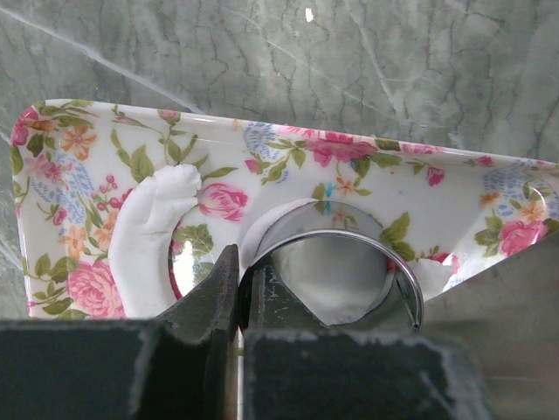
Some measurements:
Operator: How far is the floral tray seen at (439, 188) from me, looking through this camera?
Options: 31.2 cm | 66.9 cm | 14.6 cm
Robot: 14.6 cm
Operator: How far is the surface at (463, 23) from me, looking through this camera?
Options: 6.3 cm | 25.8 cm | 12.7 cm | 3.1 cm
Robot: 12.7 cm
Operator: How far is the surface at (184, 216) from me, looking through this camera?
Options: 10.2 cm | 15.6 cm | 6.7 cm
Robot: 15.6 cm
